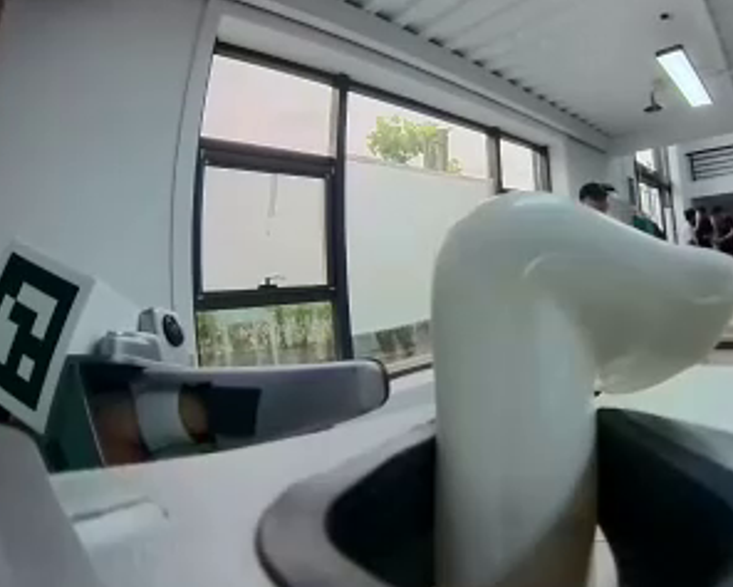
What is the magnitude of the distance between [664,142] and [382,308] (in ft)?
12.927

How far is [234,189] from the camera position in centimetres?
231.2

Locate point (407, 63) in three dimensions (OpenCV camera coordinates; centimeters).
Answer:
(18.4, -164.9, 244.6)

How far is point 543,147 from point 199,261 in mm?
3600

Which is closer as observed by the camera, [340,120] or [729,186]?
[340,120]

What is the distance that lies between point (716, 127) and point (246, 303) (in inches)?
196.46

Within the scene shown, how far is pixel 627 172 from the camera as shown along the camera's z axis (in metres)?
3.997

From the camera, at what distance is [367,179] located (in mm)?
2771

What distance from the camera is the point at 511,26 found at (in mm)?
2075

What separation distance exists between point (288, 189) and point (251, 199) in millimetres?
243

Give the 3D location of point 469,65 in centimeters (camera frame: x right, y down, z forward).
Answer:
(70.7, -184.8, 262.6)

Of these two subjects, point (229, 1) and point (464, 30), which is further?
point (464, 30)

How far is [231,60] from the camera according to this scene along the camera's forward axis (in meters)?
2.218

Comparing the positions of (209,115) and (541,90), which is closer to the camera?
(209,115)

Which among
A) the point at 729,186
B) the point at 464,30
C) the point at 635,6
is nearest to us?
the point at 635,6

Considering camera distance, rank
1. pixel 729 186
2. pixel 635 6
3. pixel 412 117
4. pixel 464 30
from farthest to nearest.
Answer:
pixel 729 186, pixel 412 117, pixel 464 30, pixel 635 6

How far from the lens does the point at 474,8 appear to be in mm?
1960

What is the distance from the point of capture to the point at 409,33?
2.328m

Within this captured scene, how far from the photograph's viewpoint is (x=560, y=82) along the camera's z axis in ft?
9.108

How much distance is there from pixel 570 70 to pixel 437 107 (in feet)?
4.139

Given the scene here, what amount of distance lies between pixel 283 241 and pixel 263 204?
256mm

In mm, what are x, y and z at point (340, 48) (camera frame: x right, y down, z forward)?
(-279, -1536, 2212)

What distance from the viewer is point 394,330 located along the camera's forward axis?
9.676 feet
